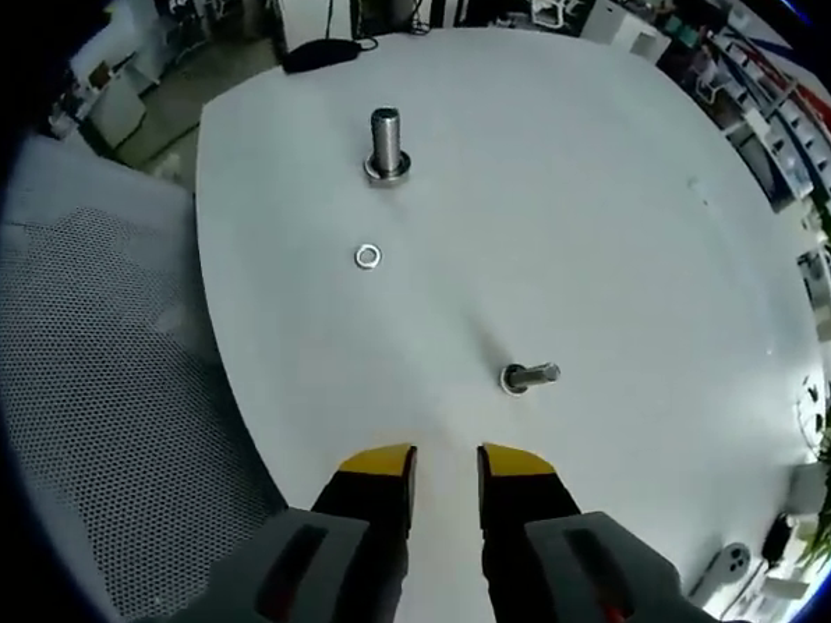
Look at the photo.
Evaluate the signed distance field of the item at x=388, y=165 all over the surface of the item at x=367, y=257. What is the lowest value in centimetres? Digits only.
5.0
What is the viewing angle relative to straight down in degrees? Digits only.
16
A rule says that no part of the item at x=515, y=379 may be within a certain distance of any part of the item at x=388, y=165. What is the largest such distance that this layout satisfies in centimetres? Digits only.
15.3
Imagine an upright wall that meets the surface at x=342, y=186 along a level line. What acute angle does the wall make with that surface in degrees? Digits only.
90
